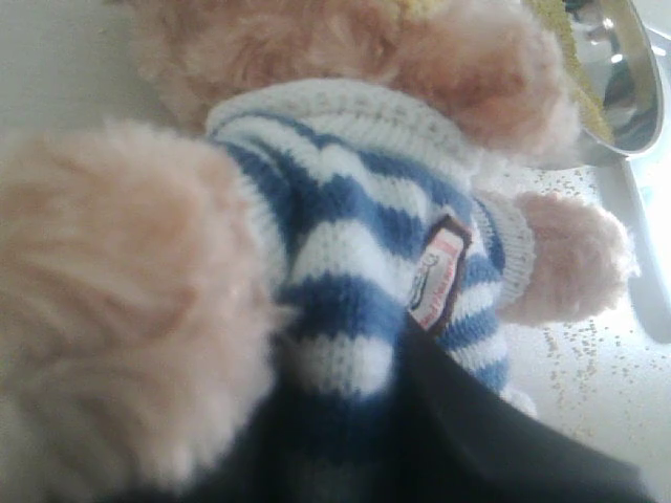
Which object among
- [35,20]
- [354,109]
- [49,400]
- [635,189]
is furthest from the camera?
[635,189]

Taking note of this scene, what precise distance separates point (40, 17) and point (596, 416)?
0.300 meters

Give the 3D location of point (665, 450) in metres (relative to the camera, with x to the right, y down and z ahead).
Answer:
(0.187, 0.125, 0.293)

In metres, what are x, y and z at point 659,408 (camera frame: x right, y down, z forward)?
(0.189, 0.104, 0.302)

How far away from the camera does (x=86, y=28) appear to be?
0.176 m

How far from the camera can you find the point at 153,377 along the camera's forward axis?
0.221 feet

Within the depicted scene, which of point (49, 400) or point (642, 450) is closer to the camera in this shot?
point (49, 400)

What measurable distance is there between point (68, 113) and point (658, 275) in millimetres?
355

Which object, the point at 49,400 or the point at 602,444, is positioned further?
the point at 602,444

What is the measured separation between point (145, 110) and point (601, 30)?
249 millimetres

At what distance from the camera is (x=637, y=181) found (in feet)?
1.209

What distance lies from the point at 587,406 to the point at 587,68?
0.180m

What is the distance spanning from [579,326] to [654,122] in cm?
11.1

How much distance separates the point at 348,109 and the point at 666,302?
1.045 ft

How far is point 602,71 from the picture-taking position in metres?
0.284

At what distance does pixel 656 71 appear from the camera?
27.0 cm

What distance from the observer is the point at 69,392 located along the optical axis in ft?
0.214

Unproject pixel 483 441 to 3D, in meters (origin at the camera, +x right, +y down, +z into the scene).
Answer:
(0.019, 0.027, 0.066)

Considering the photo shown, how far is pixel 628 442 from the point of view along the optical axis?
0.276 metres

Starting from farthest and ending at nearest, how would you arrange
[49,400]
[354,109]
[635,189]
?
[635,189]
[354,109]
[49,400]

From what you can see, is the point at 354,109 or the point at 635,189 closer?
the point at 354,109

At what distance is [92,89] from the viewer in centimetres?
17.2

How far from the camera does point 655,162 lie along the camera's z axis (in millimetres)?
394
